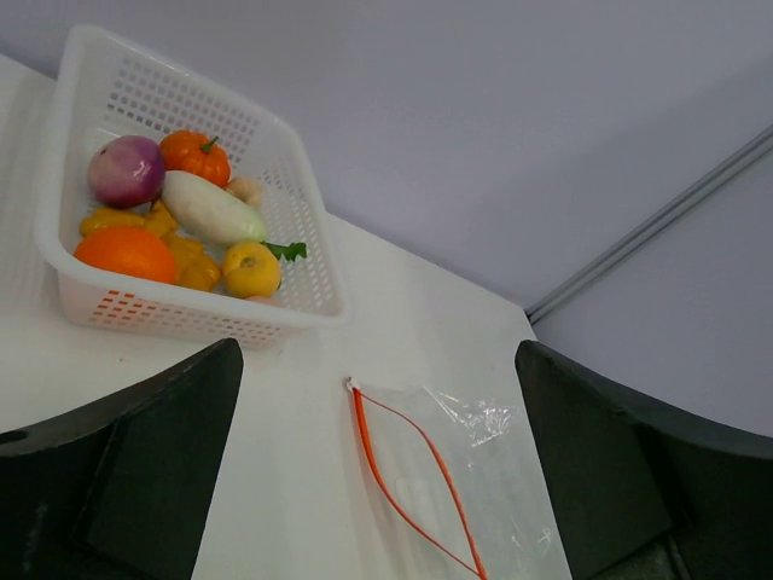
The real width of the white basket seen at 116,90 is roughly 27.6 centimeters.
